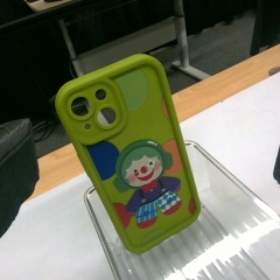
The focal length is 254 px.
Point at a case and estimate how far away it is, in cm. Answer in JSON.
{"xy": [136, 152], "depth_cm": 18.4}
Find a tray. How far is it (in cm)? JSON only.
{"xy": [240, 233], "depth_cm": 21.6}
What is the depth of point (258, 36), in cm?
137.0
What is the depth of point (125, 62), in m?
0.16
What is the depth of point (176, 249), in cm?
21.7
